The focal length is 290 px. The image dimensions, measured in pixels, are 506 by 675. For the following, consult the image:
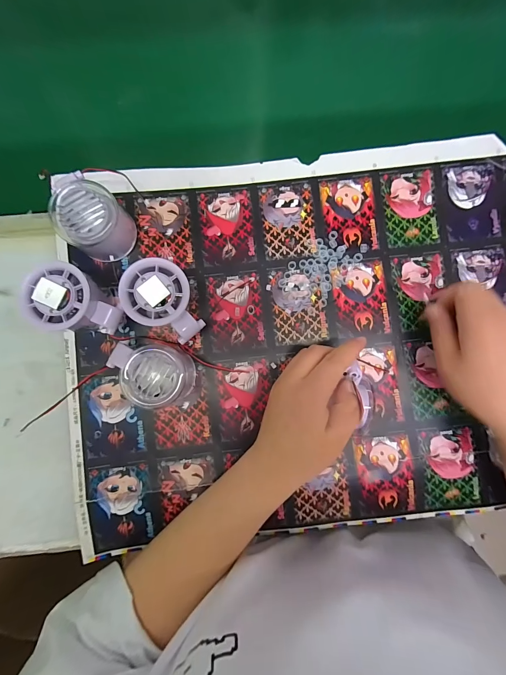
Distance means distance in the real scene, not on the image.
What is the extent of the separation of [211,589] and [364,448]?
0.19 m

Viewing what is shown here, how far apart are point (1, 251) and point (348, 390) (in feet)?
1.19

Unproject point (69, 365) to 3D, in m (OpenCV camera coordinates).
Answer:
(-0.187, 0.028, 0.297)

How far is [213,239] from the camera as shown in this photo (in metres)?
0.32

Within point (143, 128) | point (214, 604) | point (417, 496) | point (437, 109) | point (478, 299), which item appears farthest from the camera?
point (143, 128)

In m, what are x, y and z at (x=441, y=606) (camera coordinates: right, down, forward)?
(0.134, 0.191, 0.208)

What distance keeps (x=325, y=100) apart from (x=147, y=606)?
0.84m

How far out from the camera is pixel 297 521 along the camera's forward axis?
298 mm

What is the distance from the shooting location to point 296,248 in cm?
31.6

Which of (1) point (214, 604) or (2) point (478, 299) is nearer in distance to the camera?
(1) point (214, 604)

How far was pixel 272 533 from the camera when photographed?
0.991 feet

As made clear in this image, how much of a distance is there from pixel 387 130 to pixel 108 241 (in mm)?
606

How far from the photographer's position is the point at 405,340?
1.014 feet

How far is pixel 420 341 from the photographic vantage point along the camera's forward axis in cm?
30.6

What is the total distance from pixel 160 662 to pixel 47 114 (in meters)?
0.70

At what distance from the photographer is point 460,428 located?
30.0 cm

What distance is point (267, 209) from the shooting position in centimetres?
31.8

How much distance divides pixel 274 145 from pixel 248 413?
2.184 ft

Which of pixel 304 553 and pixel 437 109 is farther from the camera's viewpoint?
pixel 437 109

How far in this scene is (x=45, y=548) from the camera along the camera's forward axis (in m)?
0.29

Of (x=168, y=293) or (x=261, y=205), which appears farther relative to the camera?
(x=261, y=205)

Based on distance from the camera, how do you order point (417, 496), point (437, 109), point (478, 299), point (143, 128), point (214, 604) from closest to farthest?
point (214, 604) < point (478, 299) < point (417, 496) < point (437, 109) < point (143, 128)

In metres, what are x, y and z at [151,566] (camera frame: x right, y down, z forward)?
(-0.088, 0.200, 0.255)
